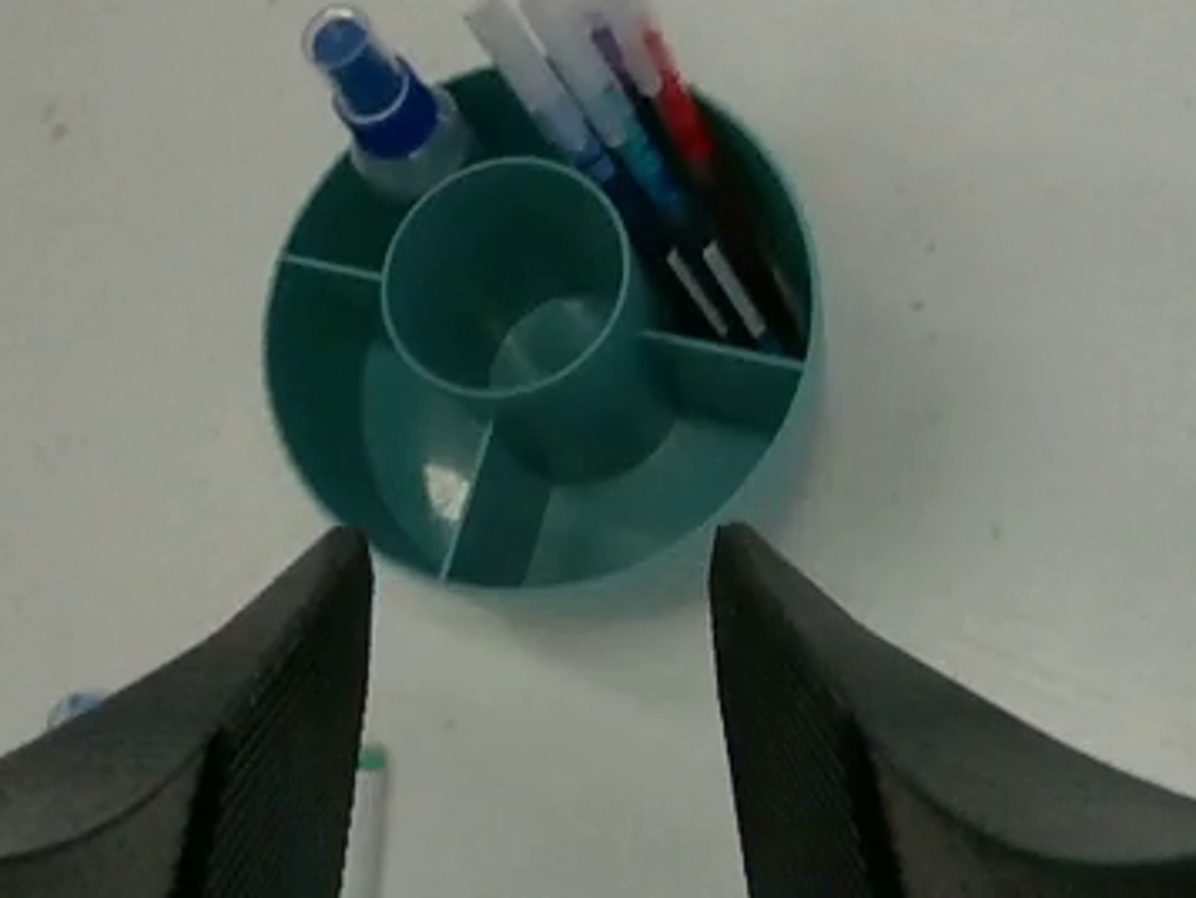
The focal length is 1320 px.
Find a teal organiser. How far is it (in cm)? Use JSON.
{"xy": [487, 403], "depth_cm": 31.9}
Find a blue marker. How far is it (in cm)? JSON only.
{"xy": [554, 21], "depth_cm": 33.3}
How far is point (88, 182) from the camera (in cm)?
50.0
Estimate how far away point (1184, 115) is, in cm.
41.6
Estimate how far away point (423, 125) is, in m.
0.33
